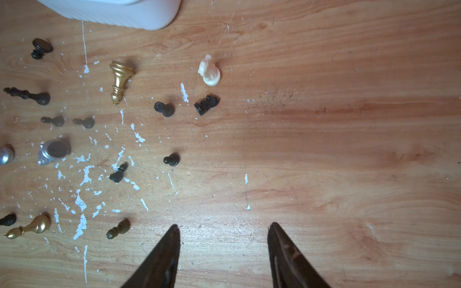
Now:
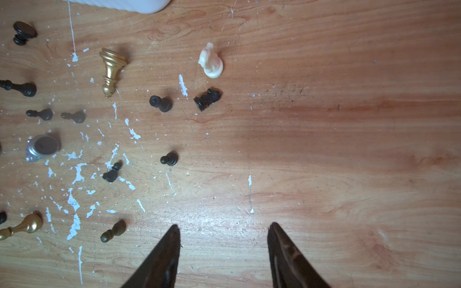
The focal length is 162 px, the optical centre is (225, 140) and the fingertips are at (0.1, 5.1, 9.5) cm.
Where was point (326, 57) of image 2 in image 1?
[312, 66]
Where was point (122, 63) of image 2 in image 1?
[129, 73]
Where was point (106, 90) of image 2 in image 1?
[114, 98]
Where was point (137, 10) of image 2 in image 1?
[144, 27]
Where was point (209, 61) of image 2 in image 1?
[207, 71]
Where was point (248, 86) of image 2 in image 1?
[243, 92]
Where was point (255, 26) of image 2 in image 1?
[249, 39]
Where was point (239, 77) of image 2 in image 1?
[235, 84]
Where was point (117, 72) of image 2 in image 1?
[124, 81]
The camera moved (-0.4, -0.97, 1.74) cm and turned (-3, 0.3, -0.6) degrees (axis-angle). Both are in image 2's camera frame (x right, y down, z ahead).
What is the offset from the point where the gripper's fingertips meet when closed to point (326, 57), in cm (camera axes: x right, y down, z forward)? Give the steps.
In image 1: (312, 66)
Lens distortion: small
Without the rotation = (312, 66) rotated by (3, -0.3, 0.6) degrees = (314, 57)
Parallax in x = 314 - 326 = -12 px
Pixels from centre = 314 - 225 = 89 px
Depth = (focal length × move right - pixels from centre × move ahead) / parallax = (162 × (-0.4) - 89 × 1.74) / (-12) = (-64.8 - 154.86) / (-12) = -219.66 / (-12) = 18.3 cm
Right of the camera ≈ 11.4 cm
Down from the camera ≈ -8.8 cm
From the fingertips = (right, down, depth) - fingertips = (11.4, -8.8, 18.3) - (0.1, 5.1, 9.5) = (11.3, -13.9, 8.8) cm
Between the fingers? no
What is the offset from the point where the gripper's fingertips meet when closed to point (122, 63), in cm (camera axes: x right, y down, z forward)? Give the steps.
In image 1: (129, 73)
Lens distortion: small
Without the rotation = (129, 73) rotated by (3, -0.3, 0.6) degrees = (126, 62)
Parallax in x = 126 - 122 = 4 px, too small to triangulate
Estimated depth ≈ 20.9 cm
Right of the camera ≈ -13.3 cm
Down from the camera ≈ -9.3 cm
From the fingertips = (right, down, depth) - fingertips = (-13.3, -9.3, 20.9) - (0.1, 5.1, 9.5) = (-13.4, -14.4, 11.4) cm
Between the fingers? no
